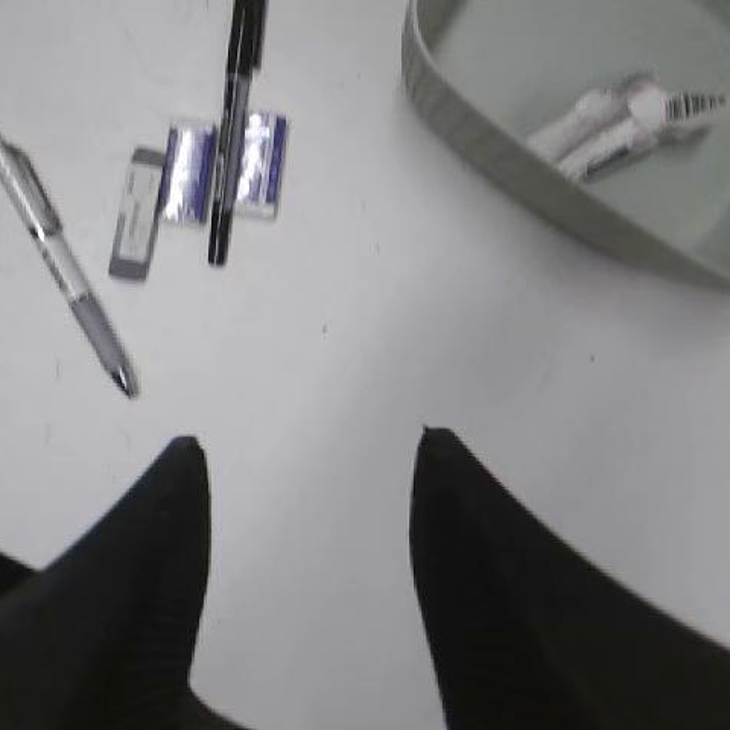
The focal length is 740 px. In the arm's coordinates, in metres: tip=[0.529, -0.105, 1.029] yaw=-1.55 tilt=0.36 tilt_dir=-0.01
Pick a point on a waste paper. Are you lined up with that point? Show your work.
Waste paper: at (624, 123)
Spot straight below the gripper: (302, 359)
Offset right in the image: about 0.146 m
Offset up in the image: about 0.107 m
Image right, in the arm's axes = (cos(yaw), sin(yaw)) = (cos(-1.55), sin(-1.55)) = (0.021, -1.000)
Image up, in the arm's axes = (-sin(yaw), cos(yaw)) = (1.000, 0.021)
Move = offset right * image right + offset up * image up = 0.146 * (0.021, -1.000) + 0.107 * (1.000, 0.021) = (0.110, -0.144) m
New position = tip + move = (0.529, -0.105) + (0.110, -0.144) = (0.639, -0.249) m
Length of the move = sqrt(0.110^2 + (-0.144)^2) = 0.181 m
Lined up (within 0.02 m)? 0.181 >= 0.02, so no
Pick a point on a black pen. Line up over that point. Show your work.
Black pen: at (231, 128)
Spot straight below the gripper: (302, 359)
Offset right in the image: about -0.031 m
Offset up in the image: about 0.107 m
Image right, in the arm's axes = (cos(yaw), sin(yaw)) = (cos(-1.55), sin(-1.55)) = (0.021, -1.000)
Image up, in the arm's axes = (-sin(yaw), cos(yaw)) = (1.000, 0.021)
Move = offset right * image right + offset up * image up = -0.031 * (0.021, -1.000) + 0.107 * (1.000, 0.021) = (0.106, 0.033) m
New position = tip + move = (0.529, -0.105) + (0.106, 0.033) = (0.635, -0.072) m
Length of the move = sqrt(0.106^2 + 0.033^2) = 0.111 m
Lined up to begin with (within 0.02 m)? 0.111 >= 0.02, so no
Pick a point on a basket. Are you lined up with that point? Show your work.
Basket: at (517, 183)
Spot straight below the gripper: (302, 359)
Offset right in the image: about 0.095 m
Offset up in the image: about 0.079 m
Image right, in the arm's axes = (cos(yaw), sin(yaw)) = (cos(-1.55), sin(-1.55)) = (0.021, -1.000)
Image up, in the arm's axes = (-sin(yaw), cos(yaw)) = (1.000, 0.021)
Move = offset right * image right + offset up * image up = 0.095 * (0.021, -1.000) + 0.079 * (1.000, 0.021) = (0.081, -0.093) m
New position = tip + move = (0.529, -0.105) + (0.081, -0.093) = (0.610, -0.198) m
Length of the move = sqrt(0.081^2 + (-0.093)^2) = 0.123 m
Lined up (within 0.02 m)? 0.123 >= 0.02, so no
